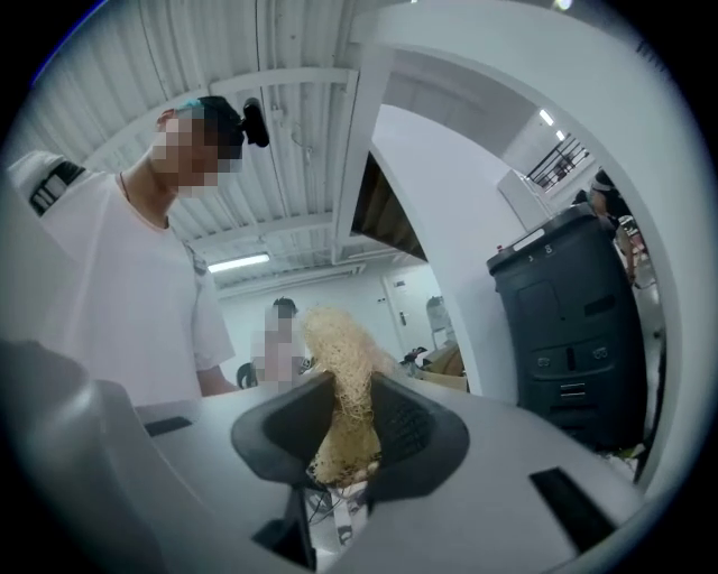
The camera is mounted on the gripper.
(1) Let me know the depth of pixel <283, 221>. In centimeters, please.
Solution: ~207.2 centimeters
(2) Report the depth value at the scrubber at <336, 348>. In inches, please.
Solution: ~4.1 inches
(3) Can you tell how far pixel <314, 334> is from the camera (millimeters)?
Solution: ~109 millimeters
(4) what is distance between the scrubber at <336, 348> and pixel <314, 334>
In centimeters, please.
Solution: ~1.7 centimeters
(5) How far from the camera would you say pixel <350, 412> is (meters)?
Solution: ~0.096 meters
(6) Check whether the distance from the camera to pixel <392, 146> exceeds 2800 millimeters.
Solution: No
